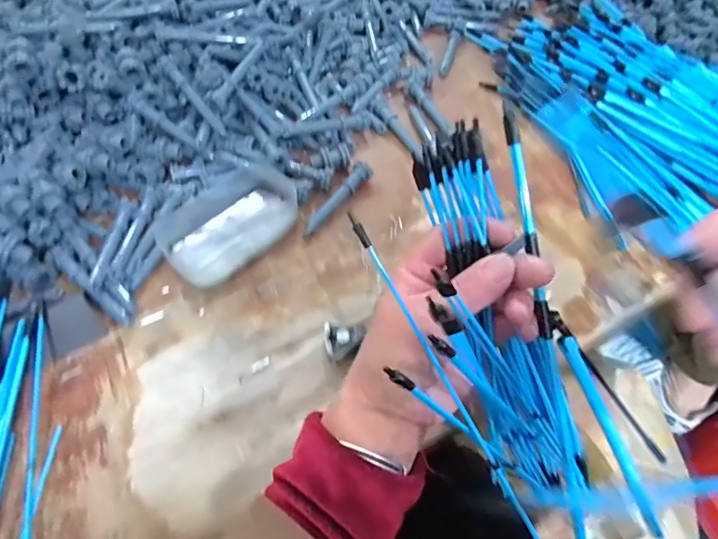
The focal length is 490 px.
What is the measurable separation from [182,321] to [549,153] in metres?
0.40

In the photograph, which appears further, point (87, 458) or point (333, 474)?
point (87, 458)

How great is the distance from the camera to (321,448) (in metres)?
0.25

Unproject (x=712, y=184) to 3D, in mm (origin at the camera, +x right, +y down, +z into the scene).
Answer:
(325, -78, 451)

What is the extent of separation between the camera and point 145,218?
17.17 inches

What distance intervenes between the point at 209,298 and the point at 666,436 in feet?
2.83

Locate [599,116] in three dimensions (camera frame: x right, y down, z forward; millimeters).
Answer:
(249, -158, 509)

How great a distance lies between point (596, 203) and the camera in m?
0.47

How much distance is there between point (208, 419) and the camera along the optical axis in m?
0.35

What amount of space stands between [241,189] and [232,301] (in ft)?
0.36

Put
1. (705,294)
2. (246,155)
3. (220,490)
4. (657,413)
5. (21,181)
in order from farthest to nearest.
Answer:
1. (657,413)
2. (246,155)
3. (21,181)
4. (220,490)
5. (705,294)

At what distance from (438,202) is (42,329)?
301mm

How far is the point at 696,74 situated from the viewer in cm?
53.2

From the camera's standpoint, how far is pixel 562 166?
50.7 cm

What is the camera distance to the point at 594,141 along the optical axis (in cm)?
50.2

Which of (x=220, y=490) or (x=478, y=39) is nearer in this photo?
(x=220, y=490)

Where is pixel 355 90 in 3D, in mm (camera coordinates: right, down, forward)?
(-4, -192, 528)

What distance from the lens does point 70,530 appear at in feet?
1.01

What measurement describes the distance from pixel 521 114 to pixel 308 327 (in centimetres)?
34.6

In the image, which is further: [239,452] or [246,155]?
[246,155]

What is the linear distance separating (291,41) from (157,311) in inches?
13.46

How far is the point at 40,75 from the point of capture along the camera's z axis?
45.1 centimetres

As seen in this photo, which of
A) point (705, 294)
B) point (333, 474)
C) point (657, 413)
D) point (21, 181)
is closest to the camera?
point (705, 294)
